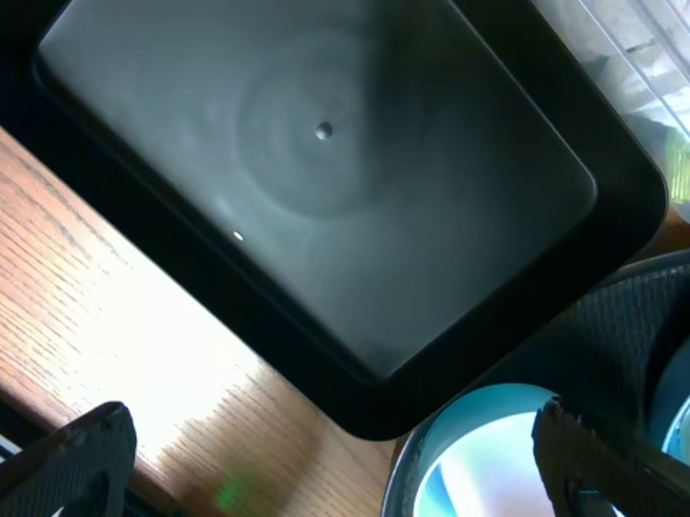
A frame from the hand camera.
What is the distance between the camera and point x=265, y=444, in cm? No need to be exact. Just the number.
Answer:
29
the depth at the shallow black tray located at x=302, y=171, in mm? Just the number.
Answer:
238
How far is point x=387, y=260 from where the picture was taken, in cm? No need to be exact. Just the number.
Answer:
25
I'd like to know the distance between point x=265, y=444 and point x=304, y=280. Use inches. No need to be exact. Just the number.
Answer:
4
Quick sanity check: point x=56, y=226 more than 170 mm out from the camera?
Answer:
yes
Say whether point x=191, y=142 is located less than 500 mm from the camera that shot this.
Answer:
yes
